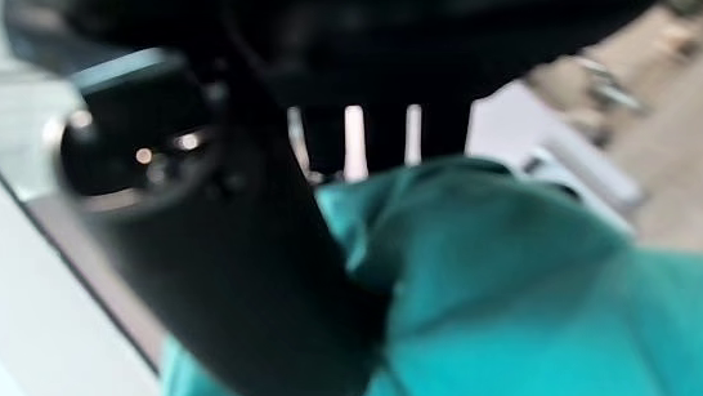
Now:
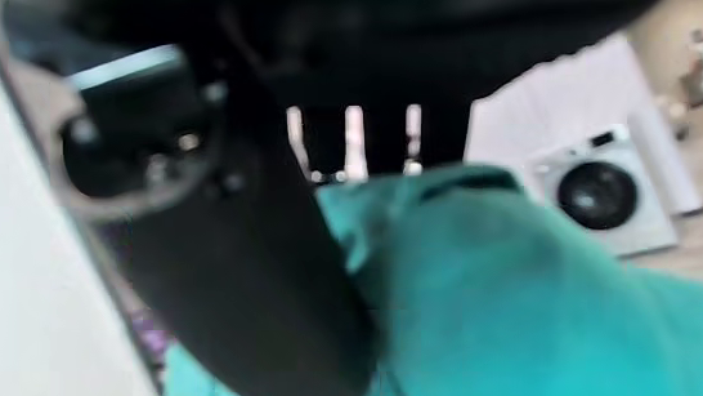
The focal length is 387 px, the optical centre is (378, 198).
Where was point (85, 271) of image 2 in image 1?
hidden
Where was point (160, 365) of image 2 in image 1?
out of view
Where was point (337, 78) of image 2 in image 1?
on the gripper
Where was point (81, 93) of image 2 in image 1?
on the gripper
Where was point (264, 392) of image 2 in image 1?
on the gripper
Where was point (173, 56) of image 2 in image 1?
on the gripper
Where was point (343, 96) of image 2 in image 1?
on the gripper
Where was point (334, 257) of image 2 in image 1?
on the gripper
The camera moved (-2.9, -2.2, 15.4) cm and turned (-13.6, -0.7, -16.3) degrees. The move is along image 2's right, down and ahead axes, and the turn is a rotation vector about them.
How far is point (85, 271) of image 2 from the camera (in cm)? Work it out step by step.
Same point in image 1: hidden, so can't triangulate
Estimated depth ~ 27.9 cm
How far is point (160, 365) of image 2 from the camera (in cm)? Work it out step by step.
Same point in image 1: out of view, so can't triangulate
Estimated depth ~ 28.5 cm
